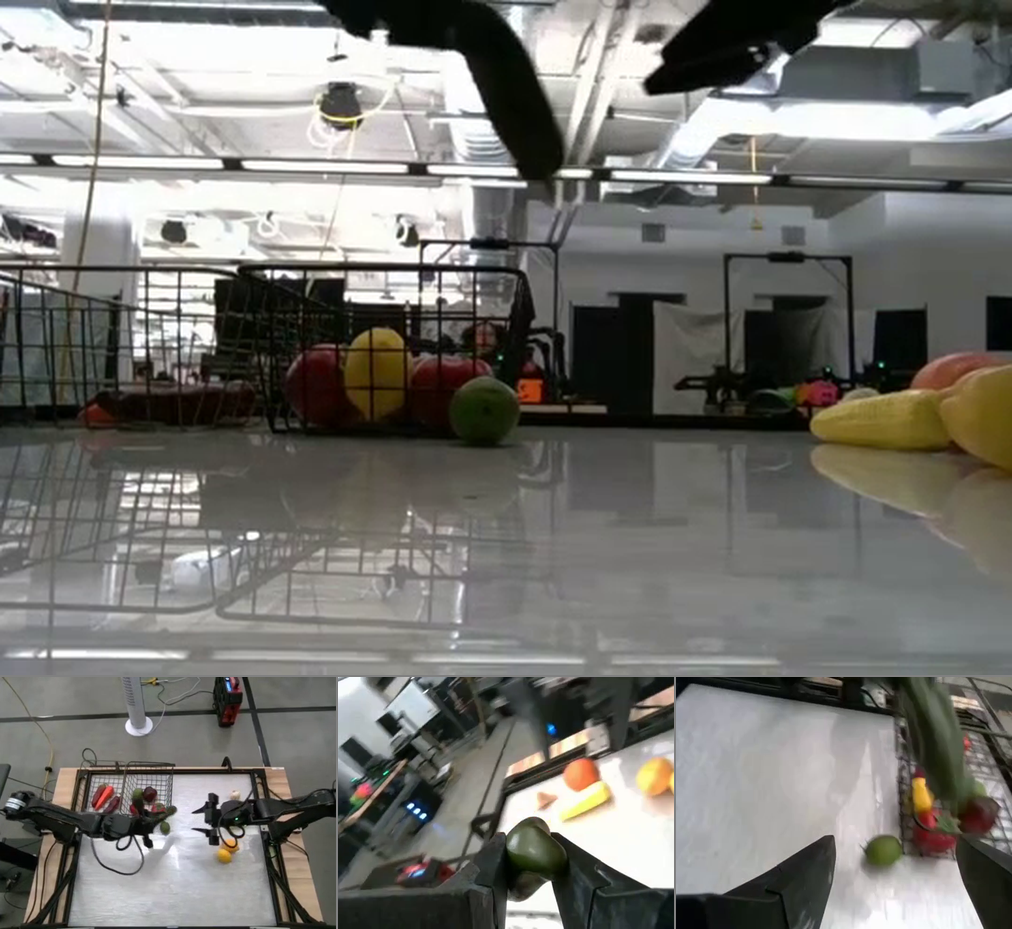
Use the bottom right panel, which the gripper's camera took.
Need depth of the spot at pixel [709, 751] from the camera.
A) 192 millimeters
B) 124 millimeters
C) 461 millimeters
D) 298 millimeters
C
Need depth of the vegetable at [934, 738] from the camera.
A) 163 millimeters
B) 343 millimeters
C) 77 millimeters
A
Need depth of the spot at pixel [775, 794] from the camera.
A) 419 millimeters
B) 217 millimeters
A
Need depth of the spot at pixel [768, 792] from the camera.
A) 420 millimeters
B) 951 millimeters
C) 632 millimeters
A
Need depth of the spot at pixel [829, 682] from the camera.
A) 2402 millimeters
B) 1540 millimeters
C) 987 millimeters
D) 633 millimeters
D
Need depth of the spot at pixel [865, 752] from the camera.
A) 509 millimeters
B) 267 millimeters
A
